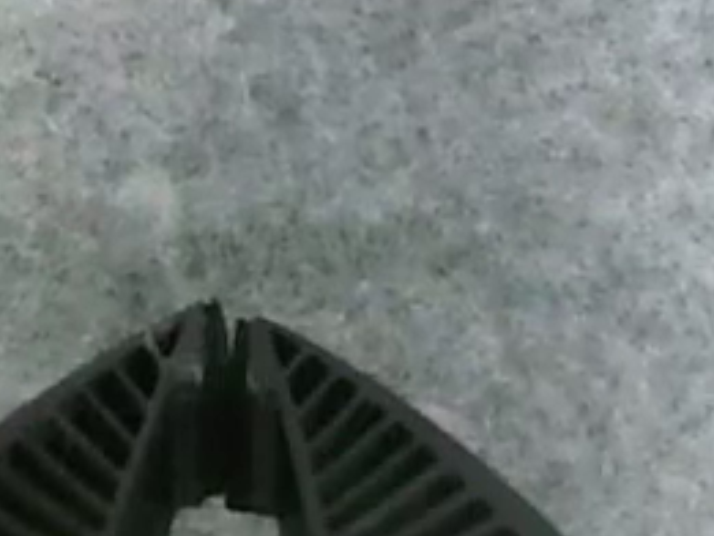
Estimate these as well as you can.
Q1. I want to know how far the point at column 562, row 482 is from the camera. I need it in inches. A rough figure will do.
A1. 6 inches

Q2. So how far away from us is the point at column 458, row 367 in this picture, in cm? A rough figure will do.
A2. 15 centimeters

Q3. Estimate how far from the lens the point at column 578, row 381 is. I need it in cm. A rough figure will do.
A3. 16 centimeters

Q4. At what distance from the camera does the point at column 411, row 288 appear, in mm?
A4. 153 millimeters

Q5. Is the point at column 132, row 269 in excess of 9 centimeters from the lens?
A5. yes

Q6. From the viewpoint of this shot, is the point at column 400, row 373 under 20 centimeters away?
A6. yes

